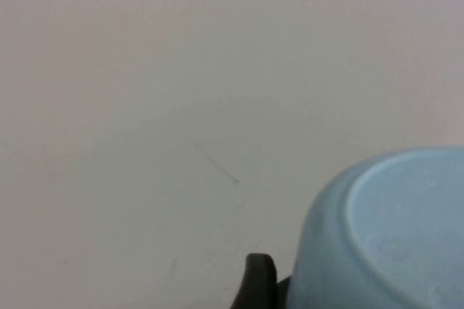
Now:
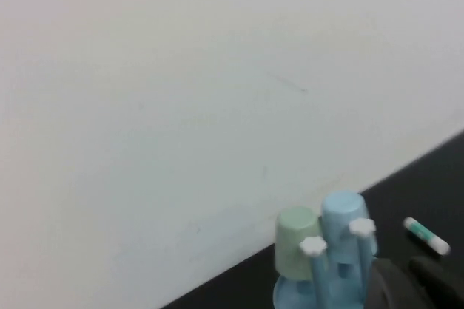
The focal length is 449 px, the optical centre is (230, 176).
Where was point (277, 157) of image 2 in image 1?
[184, 258]
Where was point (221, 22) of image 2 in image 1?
[149, 105]
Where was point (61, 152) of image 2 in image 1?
out of view
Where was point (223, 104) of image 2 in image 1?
[136, 196]
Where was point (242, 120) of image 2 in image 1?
[153, 215]
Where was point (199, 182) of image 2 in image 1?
[89, 286]
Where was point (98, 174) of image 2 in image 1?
out of view
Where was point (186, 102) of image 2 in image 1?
[92, 190]
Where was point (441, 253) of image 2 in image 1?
out of view
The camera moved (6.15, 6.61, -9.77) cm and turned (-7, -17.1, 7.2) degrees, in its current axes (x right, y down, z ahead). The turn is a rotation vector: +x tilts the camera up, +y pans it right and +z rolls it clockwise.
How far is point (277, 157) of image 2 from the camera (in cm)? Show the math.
In image 1: (184, 258)
Lens distortion: small
Without the rotation = (184, 258) rotated by (7, 17.1, -7.2) degrees = (326, 200)
Parallax in x = 326 - 277 = 49 px
Pixels from centre = 326 - 230 = 96 px
Depth = (focal length * move right - pixels from centre * move ahead) / parallax = (449 * 6.15 - 96 * (-9.77)) / 49 = (2761.35 - (-937.92)) / 49 = 3699.27 / 49 = 75.5 cm
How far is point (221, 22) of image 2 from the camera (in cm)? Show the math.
In image 1: (149, 105)
Lens distortion: small
Without the rotation = (149, 105) rotated by (7, 17.1, -7.2) degrees = (272, 51)
Parallax in x = 272 - 221 = 51 px
Pixels from centre = 272 - 230 = 42 px
Depth = (focal length * move right - pixels from centre * move ahead) / parallax = (449 * 6.15 - 42 * (-9.77)) / 51 = (2761.35 - (-410.34)) / 51 = 3171.69 / 51 = 62.2 cm
